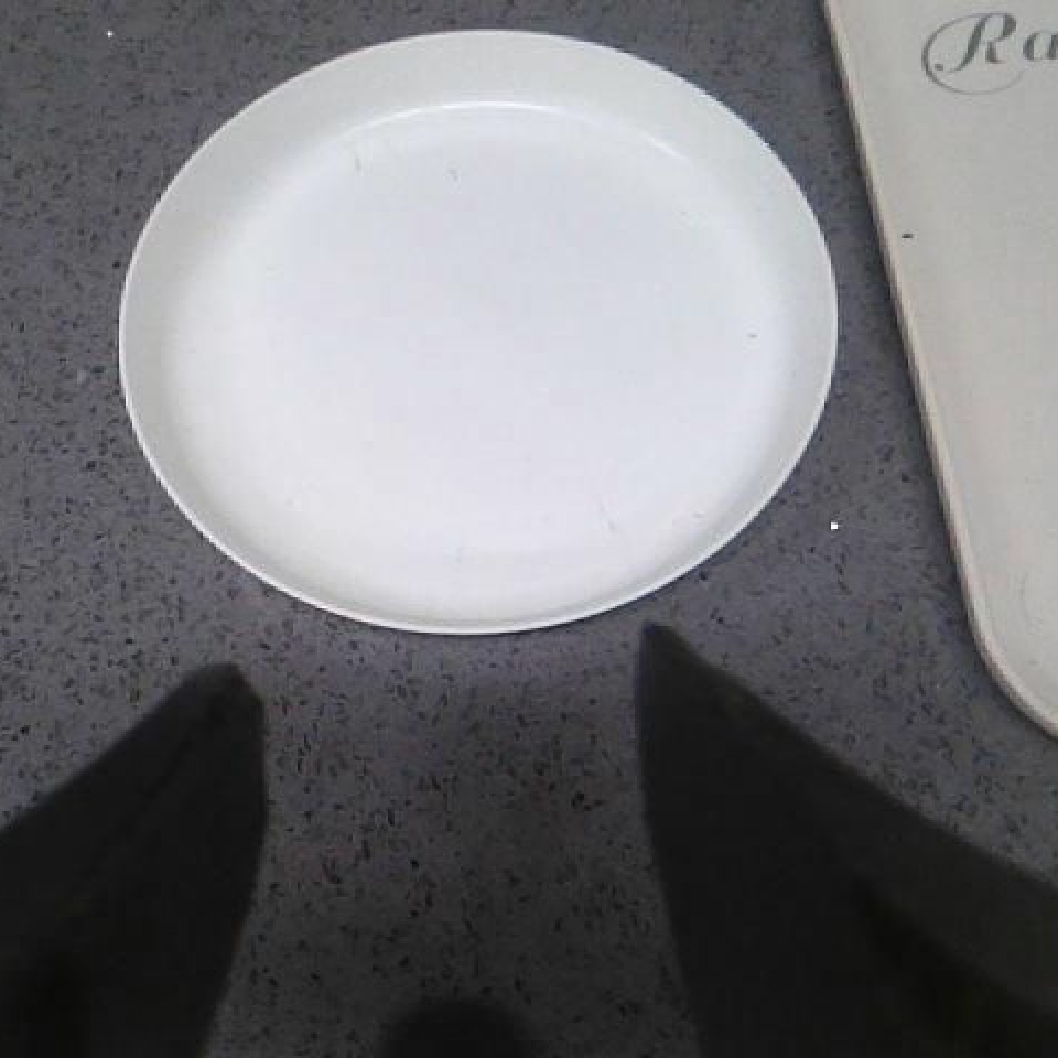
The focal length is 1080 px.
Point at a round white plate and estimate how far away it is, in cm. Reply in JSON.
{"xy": [479, 307], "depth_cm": 30.3}
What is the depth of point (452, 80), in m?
0.330
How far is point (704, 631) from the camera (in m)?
0.258
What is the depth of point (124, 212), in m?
0.330
